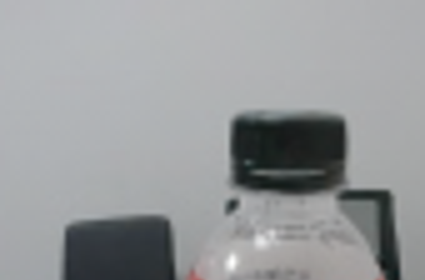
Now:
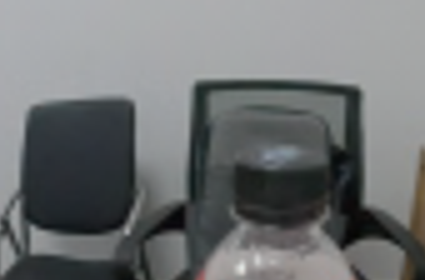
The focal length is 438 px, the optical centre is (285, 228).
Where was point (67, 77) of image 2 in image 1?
[101, 193]
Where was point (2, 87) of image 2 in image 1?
[37, 202]
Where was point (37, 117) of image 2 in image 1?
[74, 236]
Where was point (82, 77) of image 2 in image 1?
[116, 193]
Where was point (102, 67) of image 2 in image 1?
[135, 183]
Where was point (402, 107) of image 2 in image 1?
out of view
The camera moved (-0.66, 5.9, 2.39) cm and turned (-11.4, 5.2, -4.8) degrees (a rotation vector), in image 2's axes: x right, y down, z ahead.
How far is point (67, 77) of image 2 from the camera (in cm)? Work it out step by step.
In image 1: (101, 193)
Lens distortion: too large to triangulate
Depth by eye ≈ 129.7 cm
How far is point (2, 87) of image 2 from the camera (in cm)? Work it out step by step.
In image 1: (37, 202)
Lens distortion: too large to triangulate
Depth by eye ≈ 128.4 cm
